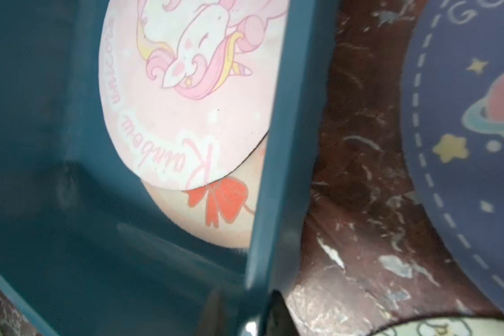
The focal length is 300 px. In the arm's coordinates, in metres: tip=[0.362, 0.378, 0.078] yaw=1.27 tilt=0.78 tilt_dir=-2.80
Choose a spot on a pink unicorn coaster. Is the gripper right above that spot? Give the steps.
Pink unicorn coaster: pixel (195, 16)
Where the gripper would land: (245, 305)
Offset right in the image ≈ -0.064 m
Offset up in the image ≈ 0.129 m
Image right, in the arm's axes = (cos(yaw), sin(yaw)) = (cos(1.27), sin(1.27)) = (0.296, 0.955)
Image up, in the arm's axes = (-sin(yaw), cos(yaw)) = (-0.955, 0.296)
Move = offset right × image right + offset up × image up = -0.064 × (0.296, 0.955) + 0.129 × (-0.955, 0.296) = (-0.142, -0.023) m
New position = tip + move = (0.362, 0.378) + (-0.142, -0.023) = (0.220, 0.355) m
Distance to move = √((-0.142)² + (-0.023)²) = 0.144 m
Lined up (within 0.02 m)? 0.144 ≥ 0.02, so no
